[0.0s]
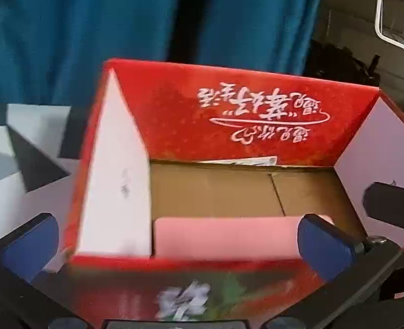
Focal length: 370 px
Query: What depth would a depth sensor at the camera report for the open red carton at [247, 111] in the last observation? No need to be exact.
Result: 0.38 m from the camera.
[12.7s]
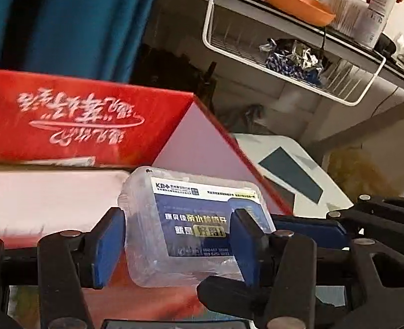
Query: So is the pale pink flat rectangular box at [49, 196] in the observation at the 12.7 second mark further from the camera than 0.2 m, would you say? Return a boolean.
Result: True
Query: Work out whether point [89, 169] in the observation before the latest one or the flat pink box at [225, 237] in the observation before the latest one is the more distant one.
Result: The flat pink box at [225, 237] in the observation before the latest one sits farther back.
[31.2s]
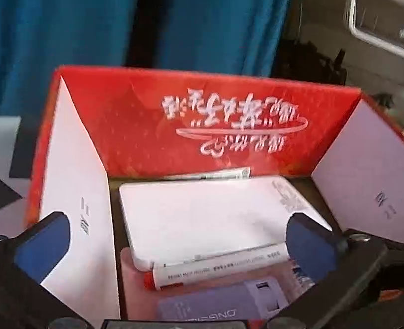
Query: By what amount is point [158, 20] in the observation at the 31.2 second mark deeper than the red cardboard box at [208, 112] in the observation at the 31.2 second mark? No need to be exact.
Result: Something like 0.08 m.
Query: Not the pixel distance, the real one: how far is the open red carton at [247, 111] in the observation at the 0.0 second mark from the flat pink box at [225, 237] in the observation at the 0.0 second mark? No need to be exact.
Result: Roughly 0.14 m.
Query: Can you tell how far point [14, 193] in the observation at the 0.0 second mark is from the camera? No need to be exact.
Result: Maybe 0.35 m.
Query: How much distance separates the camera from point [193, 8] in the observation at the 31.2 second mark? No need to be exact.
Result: It's about 0.40 m away.
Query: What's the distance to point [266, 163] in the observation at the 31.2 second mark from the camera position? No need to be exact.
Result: Somewhere near 0.39 m.
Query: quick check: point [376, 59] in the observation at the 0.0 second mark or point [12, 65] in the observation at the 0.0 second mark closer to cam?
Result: Point [12, 65] in the observation at the 0.0 second mark is closer to the camera.
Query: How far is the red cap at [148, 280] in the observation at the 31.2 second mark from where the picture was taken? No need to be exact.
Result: Depth: 0.27 m.
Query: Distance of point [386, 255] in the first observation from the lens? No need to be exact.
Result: 0.09 m.
